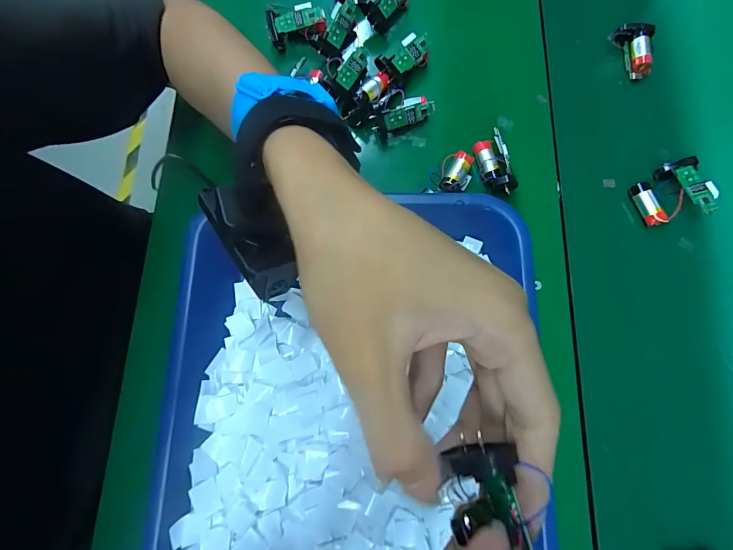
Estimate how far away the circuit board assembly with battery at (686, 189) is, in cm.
31.7
